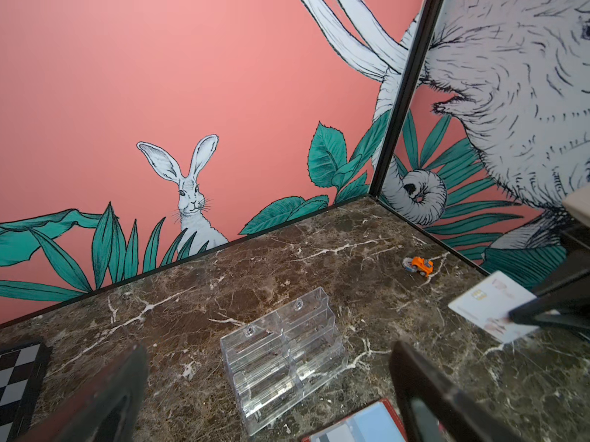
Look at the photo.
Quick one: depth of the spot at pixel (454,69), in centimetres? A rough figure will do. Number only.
68

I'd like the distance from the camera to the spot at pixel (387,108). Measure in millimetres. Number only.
819

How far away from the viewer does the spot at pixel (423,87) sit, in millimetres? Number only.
751

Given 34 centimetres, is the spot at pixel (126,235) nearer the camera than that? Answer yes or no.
no

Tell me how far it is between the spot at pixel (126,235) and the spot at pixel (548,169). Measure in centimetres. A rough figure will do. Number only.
93

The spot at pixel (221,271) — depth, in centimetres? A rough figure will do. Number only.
60

